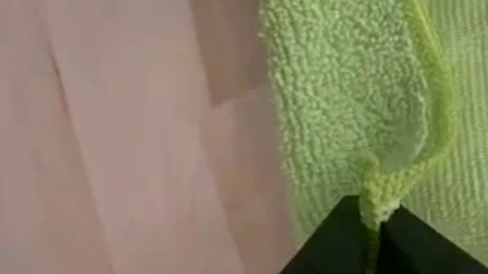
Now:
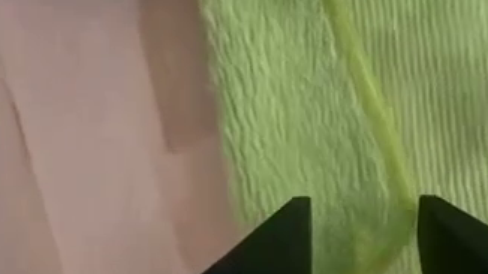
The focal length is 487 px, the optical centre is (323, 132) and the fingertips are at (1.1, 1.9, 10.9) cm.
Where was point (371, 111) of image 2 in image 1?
[427, 58]
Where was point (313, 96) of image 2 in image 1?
[367, 42]
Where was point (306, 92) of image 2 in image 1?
[360, 38]
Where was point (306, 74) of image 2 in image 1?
[360, 20]
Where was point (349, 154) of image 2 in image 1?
[401, 99]
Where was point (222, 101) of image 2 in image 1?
[273, 46]
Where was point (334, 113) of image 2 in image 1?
[388, 59]
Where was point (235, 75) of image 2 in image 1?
[288, 20]
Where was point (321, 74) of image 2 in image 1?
[376, 19]
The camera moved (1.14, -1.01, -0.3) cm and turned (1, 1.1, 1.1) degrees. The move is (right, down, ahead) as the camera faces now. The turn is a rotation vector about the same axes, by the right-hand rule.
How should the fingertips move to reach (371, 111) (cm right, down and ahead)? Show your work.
Same point in image 1: (427, 58)
Lens distortion: small
Without the rotation = (427, 58) rotated by (-1, -1.1, -1.1) degrees = (416, 65)
Disparity in y = 65 - 111 = -46 px
Pixels from centre = 65 - 132 = -67 px
Depth = (focal length * move down - pixels from centre * move ahead) / disparity = (487 * (-1.01) - (-67) * (-0.3)) / (-46) = (-491.87 - 20.1) / (-46) = -511.97 / (-46) = 11.1 cm
Right of the camera = (x - centre x) * depth / focal length = (371 - 323) * 11.1 / 487 = 1.1 cm
Down from the camera = (y - centre y) * depth / focal length = (111 - 132) * 11.1 / 487 = -0.5 cm
From the fingertips = (right, down, depth) - fingertips = (1.1, -0.5, 11.1) - (1.1, 1.9, 10.9) = (0.0, -2.4, 0.2) cm
Between the fingers? no
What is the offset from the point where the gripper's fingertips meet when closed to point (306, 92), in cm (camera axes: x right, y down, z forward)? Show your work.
Same point in image 1: (360, 38)
Lens distortion: small
Without the rotation = (360, 38) rotated by (-1, -1.1, -1.1) degrees = (349, 46)
Disparity in y = 46 - 92 = -46 px
Pixels from centre = 46 - 132 = -86 px
Depth = (focal length * move down - pixels from centre * move ahead) / disparity = (487 * (-1.01) - (-86) * (-0.3)) / (-46) = (-491.87 - 25.8) / (-46) = -517.67 / (-46) = 11.3 cm
Right of the camera = (x - centre x) * depth / focal length = (306 - 323) * 11.3 / 487 = -0.4 cm
Down from the camera = (y - centre y) * depth / focal length = (92 - 132) * 11.3 / 487 = -0.9 cm
From the fingertips = (right, down, depth) - fingertips = (-0.4, -0.9, 11.3) - (1.1, 1.9, 10.9) = (-1.5, -2.8, 0.4) cm
Between the fingers? no
